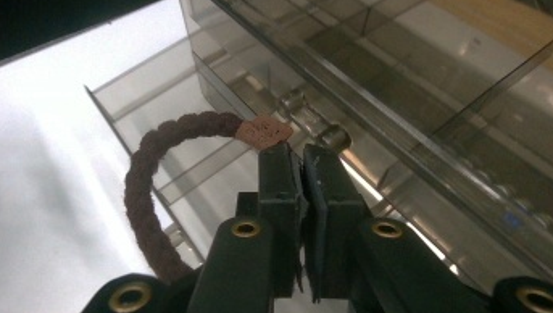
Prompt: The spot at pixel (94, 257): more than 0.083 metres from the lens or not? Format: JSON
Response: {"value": true}

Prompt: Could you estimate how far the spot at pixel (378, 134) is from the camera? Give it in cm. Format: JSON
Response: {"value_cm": 12.3}

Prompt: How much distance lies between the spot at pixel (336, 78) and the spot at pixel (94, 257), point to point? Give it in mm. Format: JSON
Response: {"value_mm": 170}

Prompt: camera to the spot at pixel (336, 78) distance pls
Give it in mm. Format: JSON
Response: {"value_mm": 135}

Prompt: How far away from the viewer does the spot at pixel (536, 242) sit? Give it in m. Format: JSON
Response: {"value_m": 0.098}

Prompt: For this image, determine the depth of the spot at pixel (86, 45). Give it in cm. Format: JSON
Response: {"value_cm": 30.1}

